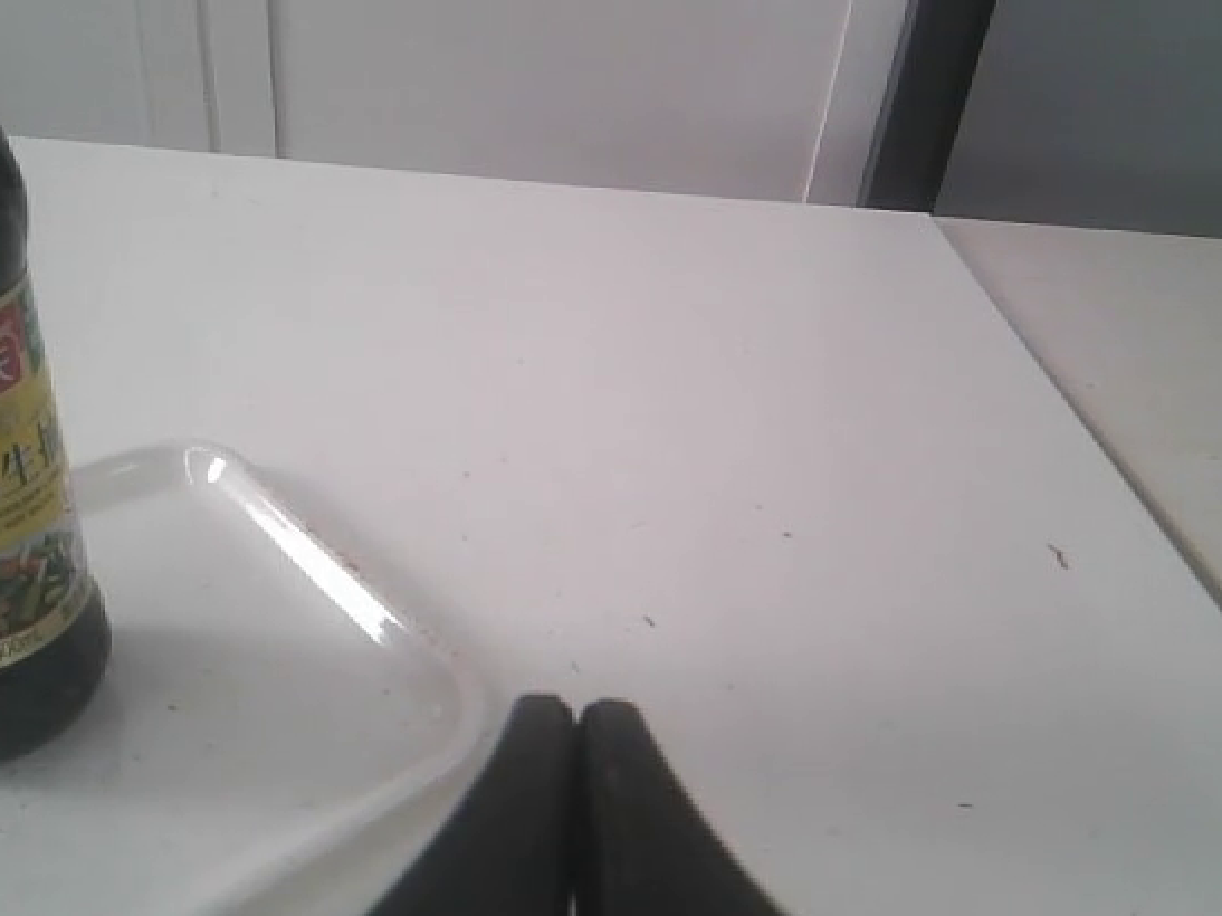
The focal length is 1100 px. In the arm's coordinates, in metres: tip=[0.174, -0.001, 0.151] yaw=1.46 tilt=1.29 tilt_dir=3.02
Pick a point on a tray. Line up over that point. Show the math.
Tray: pixel (273, 709)
Spot straight below the gripper: below the picture
Error right in the picture ≈ -0.081 m
Error up in the picture ≈ 0.150 m
Picture right, in the arm's axes = (cos(yaw), sin(yaw)) = (cos(1.46), sin(1.46)) = (0.111, 0.994)
Picture up, in the arm's axes = (-sin(yaw), cos(yaw)) = (-0.994, 0.111)
Move = error right * picture right + error up * picture up = -0.081 * (0.111, 0.994) + 0.150 * (-0.994, 0.111) = (-0.158, -0.064) m
Target = tip + move = (0.174, -0.001) + (-0.158, -0.064) = (0.016, -0.065) m
Length of the move = sqrt((-0.158)^2 + (-0.064)^2) = 0.170 m
Lined up to begin with (within 0.02 m)? 0.170 >= 0.02, so no
